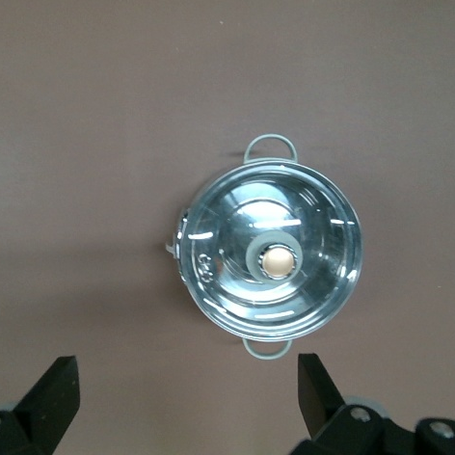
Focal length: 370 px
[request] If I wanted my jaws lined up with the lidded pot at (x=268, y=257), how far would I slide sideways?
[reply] 7.9 centimetres to the right, roughly.
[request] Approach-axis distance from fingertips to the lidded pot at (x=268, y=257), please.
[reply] The lidded pot at (x=268, y=257): 27.9 centimetres.
